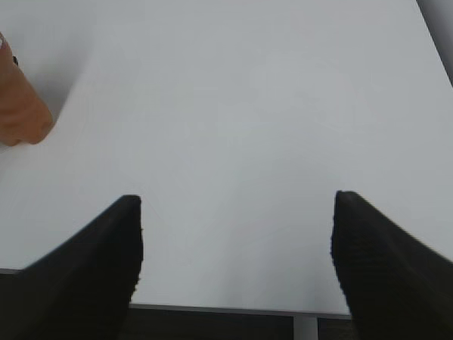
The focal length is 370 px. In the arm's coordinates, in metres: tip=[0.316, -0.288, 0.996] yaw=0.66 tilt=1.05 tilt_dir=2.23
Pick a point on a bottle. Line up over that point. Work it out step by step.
Bottle: at (18, 113)
Going straight down, the gripper lands at: (235, 337)
Gap right in the picture: about -0.225 m
Gap up in the picture: about 0.210 m
Picture right, in the arm's axes = (cos(yaw), sin(yaw)) = (cos(0.66), sin(0.66)) = (0.790, 0.613)
Picture up, in the arm's axes = (-sin(yaw), cos(yaw)) = (-0.613, 0.790)
Move = gap right * picture right + gap up * picture up = -0.225 * (0.790, 0.613) + 0.210 * (-0.613, 0.790) = (-0.306, 0.028) m
Target = tip + move = (0.316, -0.288) + (-0.306, 0.028) = (0.010, -0.260) m
Length of the move = sqrt((-0.306)^2 + 0.028^2) = 0.307 m
Lined up already (within 0.02 m)? 0.307 >= 0.02, so no
